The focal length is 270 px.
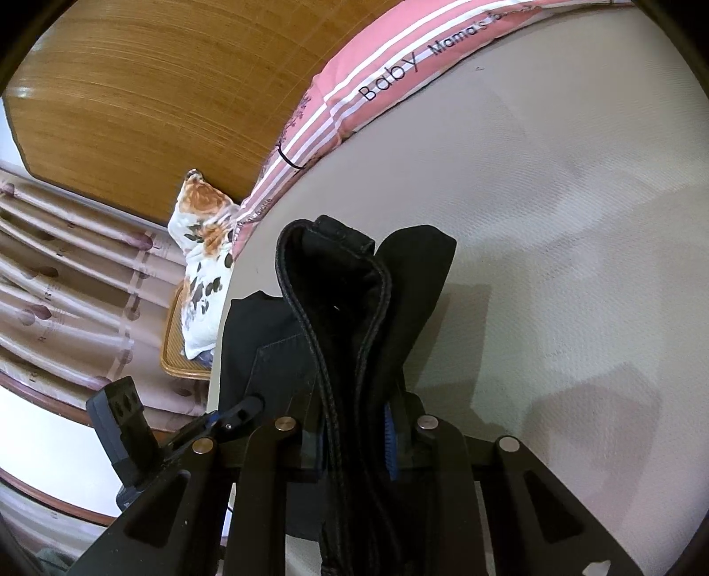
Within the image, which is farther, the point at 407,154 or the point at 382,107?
the point at 382,107

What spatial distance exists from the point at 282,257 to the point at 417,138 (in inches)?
9.21

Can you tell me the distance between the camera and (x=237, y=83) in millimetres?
412

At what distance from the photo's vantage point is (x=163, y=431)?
33.28 inches

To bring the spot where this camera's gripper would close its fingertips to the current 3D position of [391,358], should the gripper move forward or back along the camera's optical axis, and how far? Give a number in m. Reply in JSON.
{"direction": "back", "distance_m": 0.036}

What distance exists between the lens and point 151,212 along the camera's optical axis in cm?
88.8

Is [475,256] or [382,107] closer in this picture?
[475,256]

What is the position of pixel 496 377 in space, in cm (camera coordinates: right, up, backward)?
(7.9, -4.2, -13.3)

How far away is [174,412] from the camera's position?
908mm

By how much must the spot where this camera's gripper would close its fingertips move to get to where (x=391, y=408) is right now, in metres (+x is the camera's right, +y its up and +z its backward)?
(0.011, 0.001, 0.045)

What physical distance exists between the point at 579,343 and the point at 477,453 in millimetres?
86

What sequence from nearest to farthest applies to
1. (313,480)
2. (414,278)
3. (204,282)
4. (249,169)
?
(313,480)
(414,278)
(249,169)
(204,282)

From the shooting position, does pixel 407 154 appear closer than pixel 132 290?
Yes

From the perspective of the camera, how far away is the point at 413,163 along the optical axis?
0.241 metres

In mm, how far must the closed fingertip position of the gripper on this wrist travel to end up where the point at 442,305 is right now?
82

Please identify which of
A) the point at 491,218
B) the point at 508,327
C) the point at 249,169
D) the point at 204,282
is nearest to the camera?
the point at 508,327

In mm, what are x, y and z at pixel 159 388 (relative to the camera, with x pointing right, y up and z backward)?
(-810, -368, -893)

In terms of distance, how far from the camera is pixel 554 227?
125 millimetres

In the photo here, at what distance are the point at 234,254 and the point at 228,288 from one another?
99mm

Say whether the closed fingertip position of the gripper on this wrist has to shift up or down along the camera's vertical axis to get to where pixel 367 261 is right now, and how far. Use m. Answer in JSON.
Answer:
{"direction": "up", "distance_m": 0.051}

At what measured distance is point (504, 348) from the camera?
0.442 ft

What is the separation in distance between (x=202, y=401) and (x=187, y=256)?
612 millimetres

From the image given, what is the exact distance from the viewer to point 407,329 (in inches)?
3.78

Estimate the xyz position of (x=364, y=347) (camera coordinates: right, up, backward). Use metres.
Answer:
(0.004, -0.016, -0.093)

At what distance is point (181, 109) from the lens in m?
0.452

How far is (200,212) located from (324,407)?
87.9cm

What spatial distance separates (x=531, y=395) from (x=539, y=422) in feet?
0.050
